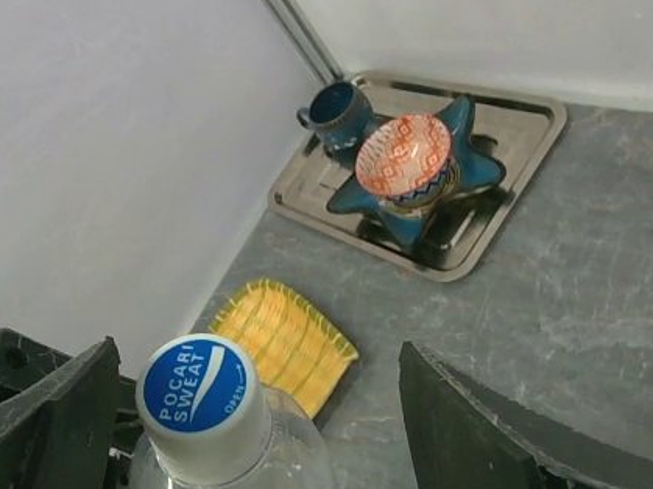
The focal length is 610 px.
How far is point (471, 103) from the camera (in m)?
0.730
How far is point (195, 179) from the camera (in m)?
0.884
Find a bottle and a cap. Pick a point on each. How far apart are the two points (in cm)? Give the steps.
Bottle: at (232, 480), depth ≈ 16.0 cm
Cap: at (198, 394), depth ≈ 14.3 cm
Gap in the image plane ≈ 2.7 cm
Depth gap = 16.0 - 14.3 = 1.7 cm
Total distance = √(gap in the image plane² + depth gap²) = √(2.7² + 1.7²) = 3.2 cm
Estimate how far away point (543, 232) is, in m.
0.643
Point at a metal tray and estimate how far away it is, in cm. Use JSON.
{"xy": [516, 128], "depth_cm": 72.2}
